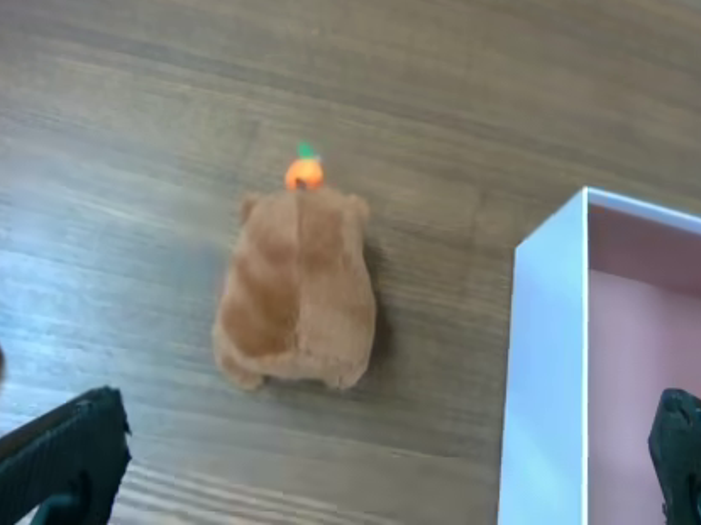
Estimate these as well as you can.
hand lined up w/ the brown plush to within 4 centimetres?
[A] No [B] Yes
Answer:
[A]
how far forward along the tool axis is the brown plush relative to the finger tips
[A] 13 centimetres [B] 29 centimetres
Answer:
[A]
